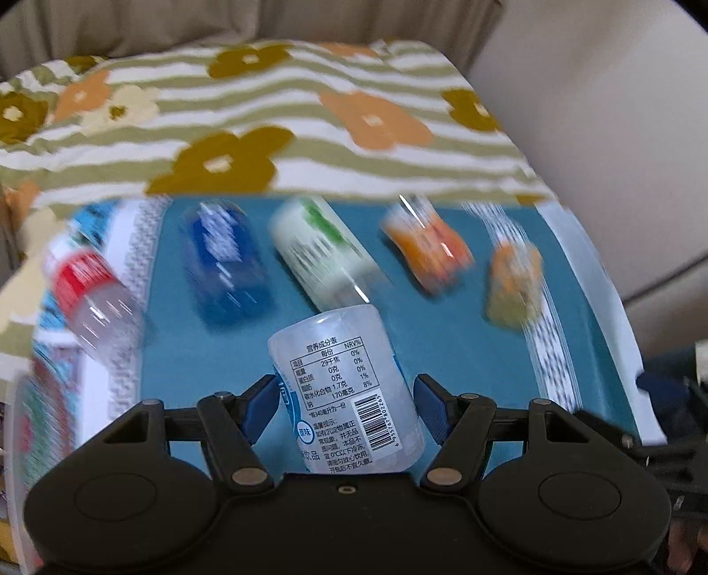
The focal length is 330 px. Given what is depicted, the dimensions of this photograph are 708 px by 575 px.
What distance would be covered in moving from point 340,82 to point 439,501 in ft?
3.131

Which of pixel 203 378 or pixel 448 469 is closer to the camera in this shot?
pixel 448 469

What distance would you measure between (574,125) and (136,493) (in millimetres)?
1127

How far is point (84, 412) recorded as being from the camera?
8.17 inches

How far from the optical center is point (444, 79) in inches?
34.63

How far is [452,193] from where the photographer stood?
0.580 meters

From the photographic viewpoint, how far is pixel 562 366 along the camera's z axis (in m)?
0.321

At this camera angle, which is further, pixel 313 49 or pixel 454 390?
pixel 313 49

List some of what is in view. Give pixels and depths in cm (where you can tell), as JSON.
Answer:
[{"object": "clear white-labelled bottle", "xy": [343, 385]}, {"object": "blue cloth", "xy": [443, 336], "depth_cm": 30.8}]

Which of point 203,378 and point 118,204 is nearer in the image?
point 203,378

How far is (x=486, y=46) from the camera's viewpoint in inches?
36.34

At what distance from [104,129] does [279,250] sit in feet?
2.460

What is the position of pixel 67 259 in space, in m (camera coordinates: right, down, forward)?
(-0.236, -0.040, 0.202)

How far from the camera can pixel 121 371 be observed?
9.17 inches

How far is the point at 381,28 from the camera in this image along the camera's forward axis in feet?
3.321

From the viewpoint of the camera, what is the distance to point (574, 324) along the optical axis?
1.153ft

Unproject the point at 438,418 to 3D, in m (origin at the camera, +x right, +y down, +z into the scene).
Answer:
(0.034, 0.042, 0.115)

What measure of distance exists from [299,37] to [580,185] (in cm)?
113.8
